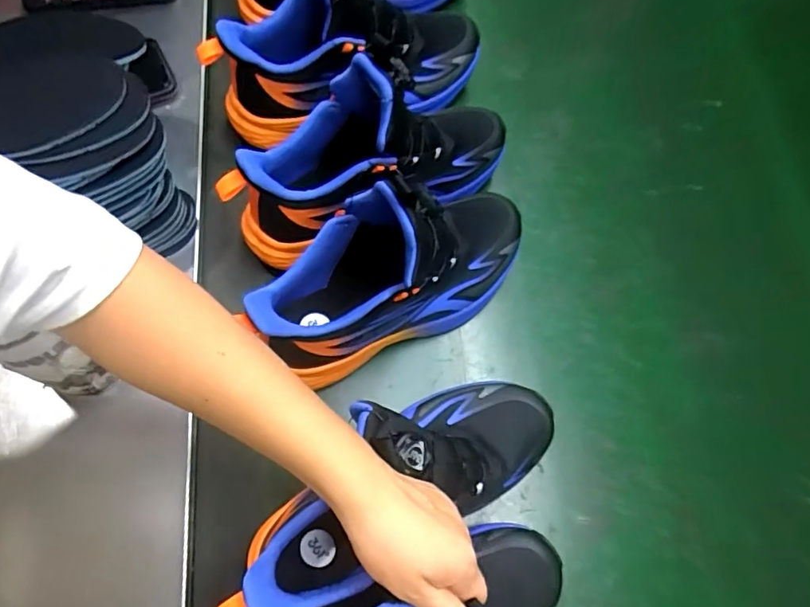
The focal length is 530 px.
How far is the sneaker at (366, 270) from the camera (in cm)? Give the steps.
Edge pixels: (302, 380), (501, 196)
Physical size across the line of sight ≈ 21.6 cm
Size in the image = sqrt((501 - 302)^2 + (380 - 196)^2) = 271 px
Distance from the camera = focal length * physical size / size in the image = 530 * 21.6 / 271 = 42.2 cm
